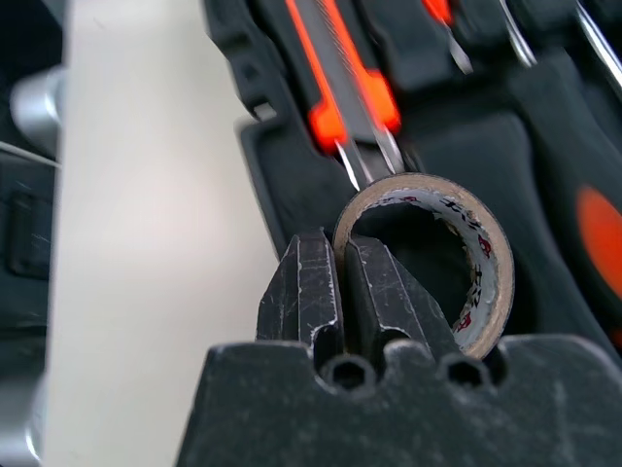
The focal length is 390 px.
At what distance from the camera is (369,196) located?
0.10m

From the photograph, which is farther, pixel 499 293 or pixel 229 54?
pixel 229 54

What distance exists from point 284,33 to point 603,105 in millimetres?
100

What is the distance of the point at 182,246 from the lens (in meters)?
0.14

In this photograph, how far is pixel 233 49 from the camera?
0.412 ft

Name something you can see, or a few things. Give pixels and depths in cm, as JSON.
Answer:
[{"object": "pale desk", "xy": [147, 224], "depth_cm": 14.4}, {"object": "black tool case", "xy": [283, 186], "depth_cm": 11.5}, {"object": "tape roll", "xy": [442, 253], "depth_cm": 10.8}, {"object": "orange-black utility knife", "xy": [335, 73], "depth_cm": 12.1}]

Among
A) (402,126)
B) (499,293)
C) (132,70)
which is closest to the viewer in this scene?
(499,293)

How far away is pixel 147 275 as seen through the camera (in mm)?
139

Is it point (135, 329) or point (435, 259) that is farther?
point (135, 329)

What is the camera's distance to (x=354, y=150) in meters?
0.12

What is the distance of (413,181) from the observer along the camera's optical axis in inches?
3.75

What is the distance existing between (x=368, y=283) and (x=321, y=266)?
0.42 inches

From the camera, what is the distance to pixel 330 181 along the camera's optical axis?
0.377 ft

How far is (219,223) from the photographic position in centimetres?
14.0

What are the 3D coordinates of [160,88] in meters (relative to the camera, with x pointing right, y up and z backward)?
(-0.061, 0.058, -0.158)

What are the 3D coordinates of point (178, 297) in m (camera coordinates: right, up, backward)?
(-0.046, -0.024, -0.135)

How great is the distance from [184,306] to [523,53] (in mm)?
136

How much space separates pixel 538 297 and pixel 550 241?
0.01 metres
